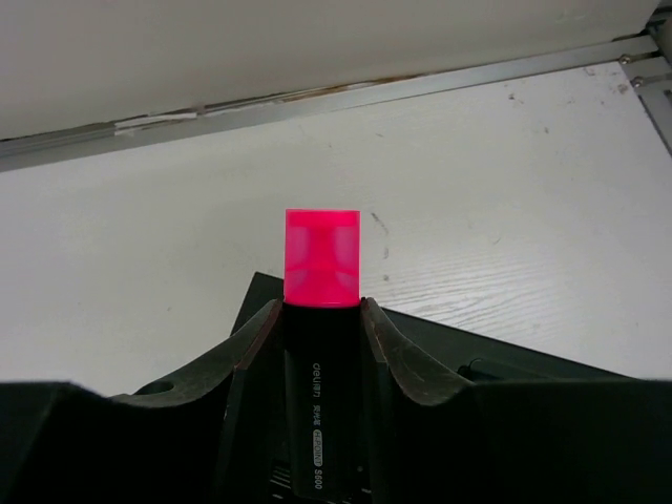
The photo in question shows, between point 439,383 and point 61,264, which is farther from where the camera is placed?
point 61,264

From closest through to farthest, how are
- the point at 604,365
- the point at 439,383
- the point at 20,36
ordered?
the point at 439,383
the point at 604,365
the point at 20,36

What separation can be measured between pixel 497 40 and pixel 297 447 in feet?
1.357

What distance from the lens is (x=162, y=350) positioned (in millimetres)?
318

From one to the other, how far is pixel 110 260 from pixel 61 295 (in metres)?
0.047

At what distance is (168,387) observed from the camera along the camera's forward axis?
0.073 m

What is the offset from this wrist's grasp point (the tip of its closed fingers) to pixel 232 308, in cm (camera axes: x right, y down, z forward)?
(-7.8, 2.3, 17.8)

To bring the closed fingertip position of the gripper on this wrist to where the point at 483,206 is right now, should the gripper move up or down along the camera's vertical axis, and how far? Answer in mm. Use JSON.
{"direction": "up", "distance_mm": 60}

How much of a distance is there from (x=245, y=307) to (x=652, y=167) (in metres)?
0.364

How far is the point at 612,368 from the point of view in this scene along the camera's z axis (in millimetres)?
294

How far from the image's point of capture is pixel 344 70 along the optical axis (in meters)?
0.402

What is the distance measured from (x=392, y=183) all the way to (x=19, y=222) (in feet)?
1.093

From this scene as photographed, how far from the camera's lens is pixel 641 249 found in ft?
1.066

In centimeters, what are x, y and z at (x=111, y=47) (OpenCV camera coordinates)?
(-18.6, -17.1, 33.8)

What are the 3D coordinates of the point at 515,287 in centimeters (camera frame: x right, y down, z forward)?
(13.7, 2.5, 31.9)

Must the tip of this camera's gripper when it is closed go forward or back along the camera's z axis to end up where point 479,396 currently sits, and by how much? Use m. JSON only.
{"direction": "back", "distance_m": 0.116}

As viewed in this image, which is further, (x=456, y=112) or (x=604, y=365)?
(x=456, y=112)

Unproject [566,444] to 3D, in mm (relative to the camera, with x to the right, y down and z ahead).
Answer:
(17, 14, 30)

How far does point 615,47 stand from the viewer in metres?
0.414

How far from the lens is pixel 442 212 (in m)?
0.346

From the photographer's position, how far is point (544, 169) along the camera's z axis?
0.355 metres

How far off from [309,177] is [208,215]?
93 mm

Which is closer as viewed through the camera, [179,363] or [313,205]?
[179,363]

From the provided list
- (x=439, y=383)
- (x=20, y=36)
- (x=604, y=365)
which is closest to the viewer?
(x=439, y=383)

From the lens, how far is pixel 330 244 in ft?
0.444

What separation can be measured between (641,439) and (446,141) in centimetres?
36.8

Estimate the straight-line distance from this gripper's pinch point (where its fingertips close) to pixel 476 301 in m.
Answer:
0.202
